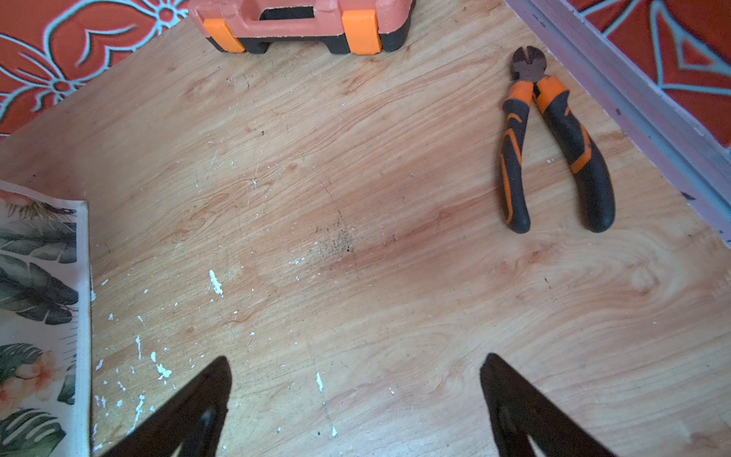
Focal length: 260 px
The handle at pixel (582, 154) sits 21.1cm from the gripper's fingertips.
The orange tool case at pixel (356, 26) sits 28.0cm from the gripper's fingertips.
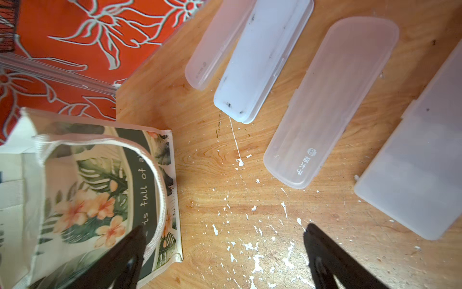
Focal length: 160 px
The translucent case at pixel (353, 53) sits 23.9cm from the gripper's fingertips.
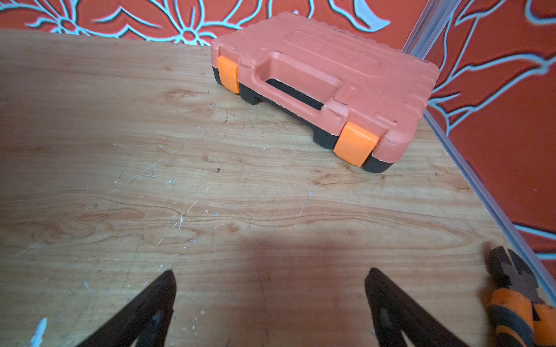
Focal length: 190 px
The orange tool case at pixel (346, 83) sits 21.2cm from the gripper's fingertips.
